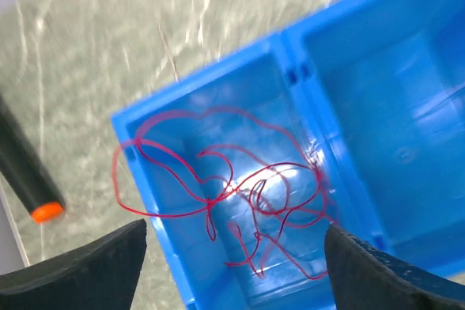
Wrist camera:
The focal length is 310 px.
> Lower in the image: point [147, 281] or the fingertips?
Point [147, 281].
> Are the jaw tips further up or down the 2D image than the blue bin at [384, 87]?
Down.
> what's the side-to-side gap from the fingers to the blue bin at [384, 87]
144 millimetres to the right.
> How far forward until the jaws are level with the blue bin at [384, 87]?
Approximately 202 millimetres.
